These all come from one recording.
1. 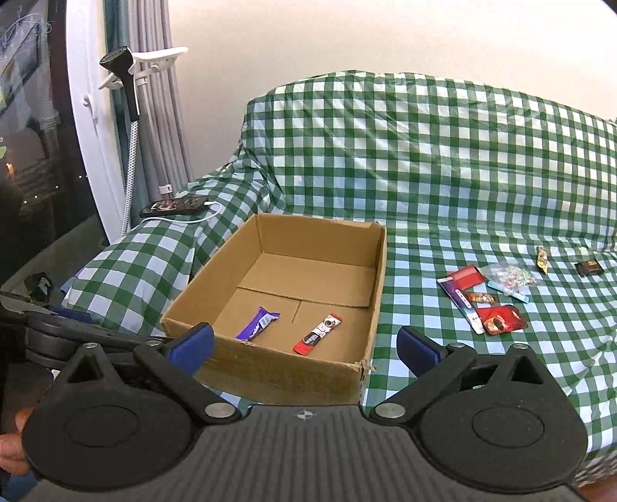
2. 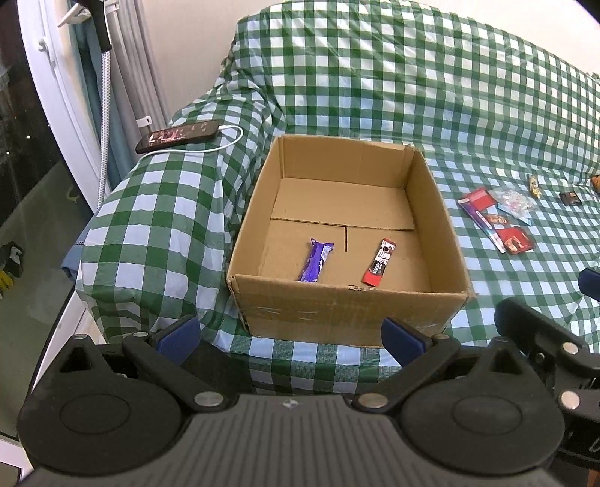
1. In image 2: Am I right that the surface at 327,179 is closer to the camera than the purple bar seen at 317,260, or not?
Nope.
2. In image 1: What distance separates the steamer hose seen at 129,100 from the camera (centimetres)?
68.2
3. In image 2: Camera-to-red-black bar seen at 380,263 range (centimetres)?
41.7
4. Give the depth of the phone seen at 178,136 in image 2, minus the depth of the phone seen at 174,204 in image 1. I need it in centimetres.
-14.2
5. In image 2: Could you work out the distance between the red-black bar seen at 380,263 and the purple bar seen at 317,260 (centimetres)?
10.0
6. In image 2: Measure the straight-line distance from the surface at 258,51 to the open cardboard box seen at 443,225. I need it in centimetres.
64.0
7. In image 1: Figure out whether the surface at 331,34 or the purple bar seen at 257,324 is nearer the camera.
purple bar seen at 257,324
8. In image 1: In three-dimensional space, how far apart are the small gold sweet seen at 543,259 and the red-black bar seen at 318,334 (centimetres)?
63.1
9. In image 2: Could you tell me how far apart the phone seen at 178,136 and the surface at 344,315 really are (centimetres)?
42.0
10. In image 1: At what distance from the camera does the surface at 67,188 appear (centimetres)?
91.0
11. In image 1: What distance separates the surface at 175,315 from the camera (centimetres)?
38.6
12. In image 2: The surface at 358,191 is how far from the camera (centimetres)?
55.2
